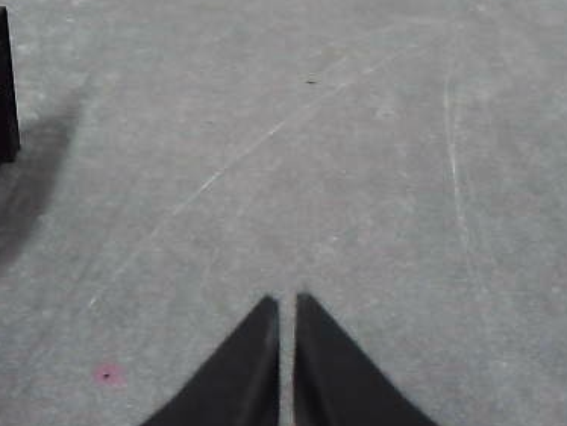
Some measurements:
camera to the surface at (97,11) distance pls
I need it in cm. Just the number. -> 50.2
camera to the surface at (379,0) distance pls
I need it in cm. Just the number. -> 60.4
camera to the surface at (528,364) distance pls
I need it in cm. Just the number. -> 29.0
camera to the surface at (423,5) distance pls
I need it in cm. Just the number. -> 61.2
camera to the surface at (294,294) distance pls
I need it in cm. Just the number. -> 30.2
